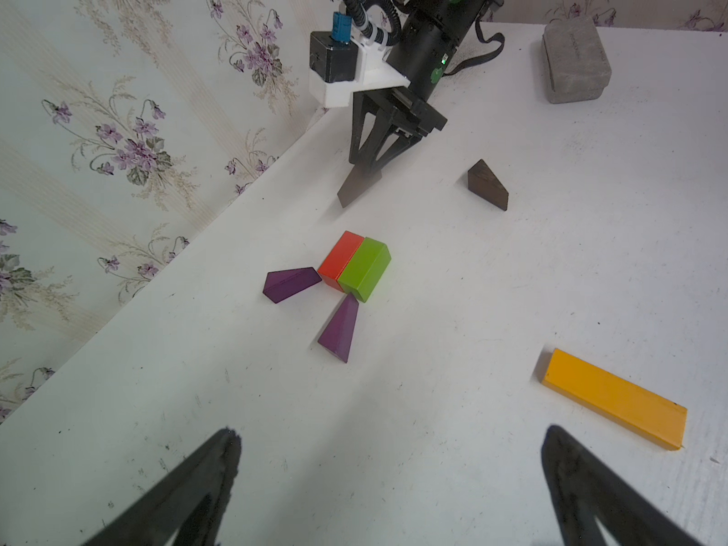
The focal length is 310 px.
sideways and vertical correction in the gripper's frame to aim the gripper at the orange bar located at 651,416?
7.5 in right, then 4.1 in down
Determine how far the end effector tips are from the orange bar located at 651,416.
9.3 in
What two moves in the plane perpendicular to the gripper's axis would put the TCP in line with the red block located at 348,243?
1.9 in left, then 1.9 in down
